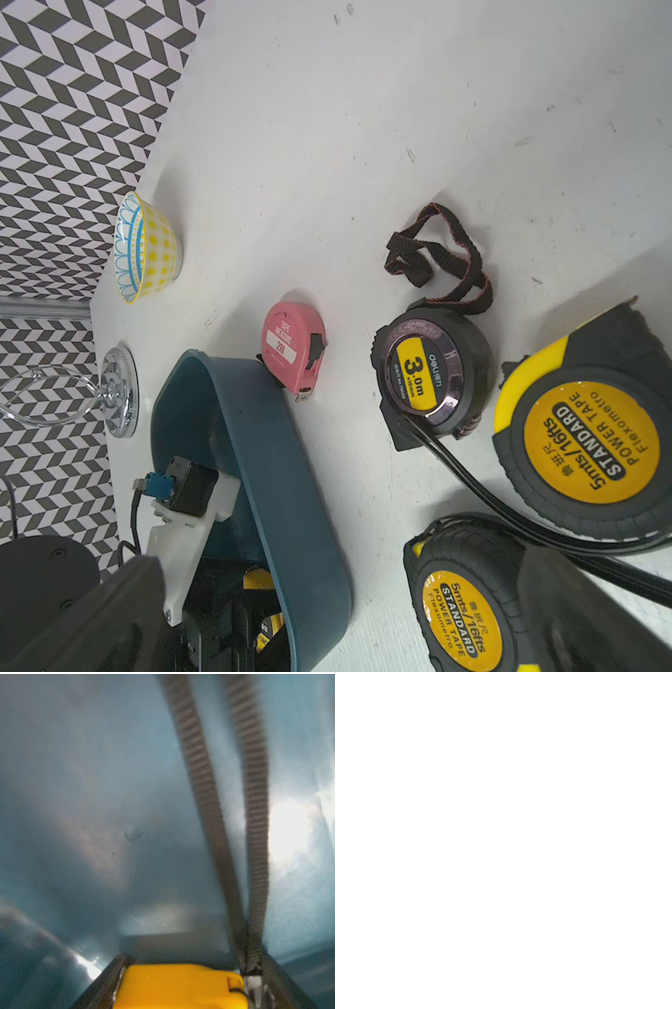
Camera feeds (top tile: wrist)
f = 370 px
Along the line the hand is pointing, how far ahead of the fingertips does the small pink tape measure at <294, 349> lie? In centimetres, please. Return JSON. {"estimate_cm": 17.9}
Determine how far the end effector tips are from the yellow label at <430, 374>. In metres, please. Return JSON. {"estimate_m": 0.102}
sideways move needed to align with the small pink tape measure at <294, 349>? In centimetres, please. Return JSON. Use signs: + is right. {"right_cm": -1.8}
